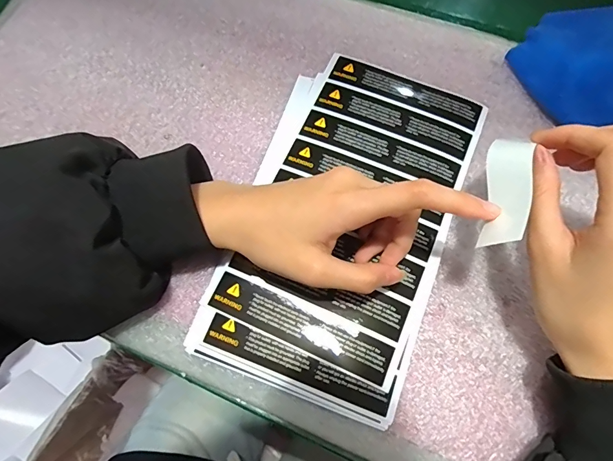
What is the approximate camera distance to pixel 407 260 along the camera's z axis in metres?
0.262

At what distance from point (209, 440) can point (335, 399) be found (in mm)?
284

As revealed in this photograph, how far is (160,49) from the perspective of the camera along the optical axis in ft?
1.097

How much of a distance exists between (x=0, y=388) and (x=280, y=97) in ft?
3.038

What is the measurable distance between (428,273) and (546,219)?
0.082 meters

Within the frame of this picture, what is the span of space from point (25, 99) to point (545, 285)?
0.392m

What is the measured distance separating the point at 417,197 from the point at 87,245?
0.549 ft

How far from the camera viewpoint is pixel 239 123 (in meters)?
0.315

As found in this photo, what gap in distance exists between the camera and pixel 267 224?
226 millimetres

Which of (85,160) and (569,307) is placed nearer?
(569,307)

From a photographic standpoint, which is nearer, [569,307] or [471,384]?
[569,307]

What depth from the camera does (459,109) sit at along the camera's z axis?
1.001 ft

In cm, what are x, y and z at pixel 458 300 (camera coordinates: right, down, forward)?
(9.9, 4.6, 25.9)

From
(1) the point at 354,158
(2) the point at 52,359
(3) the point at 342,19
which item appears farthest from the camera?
(2) the point at 52,359

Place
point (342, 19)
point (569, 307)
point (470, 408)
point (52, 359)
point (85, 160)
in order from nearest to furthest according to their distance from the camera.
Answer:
point (569, 307), point (85, 160), point (470, 408), point (342, 19), point (52, 359)

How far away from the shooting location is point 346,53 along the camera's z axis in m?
0.326

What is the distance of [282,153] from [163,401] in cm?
35.1

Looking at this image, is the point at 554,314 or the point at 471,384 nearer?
the point at 554,314

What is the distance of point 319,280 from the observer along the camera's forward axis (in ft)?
0.713

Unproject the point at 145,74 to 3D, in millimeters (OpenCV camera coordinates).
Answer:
(-134, -130, 329)

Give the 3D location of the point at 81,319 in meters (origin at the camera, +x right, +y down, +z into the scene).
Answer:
(-0.132, 0.052, 0.232)

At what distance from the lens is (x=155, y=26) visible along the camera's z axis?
1.112 feet

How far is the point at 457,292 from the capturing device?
26.1cm
